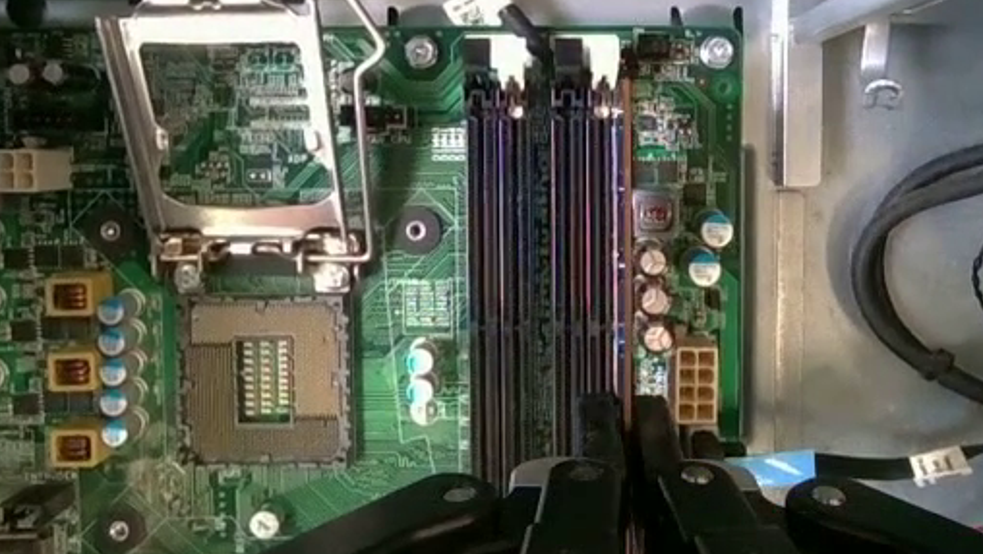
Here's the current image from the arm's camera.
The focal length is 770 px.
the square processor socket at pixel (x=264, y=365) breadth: 4.1 centimetres
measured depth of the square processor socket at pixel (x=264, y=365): 18.8 centimetres
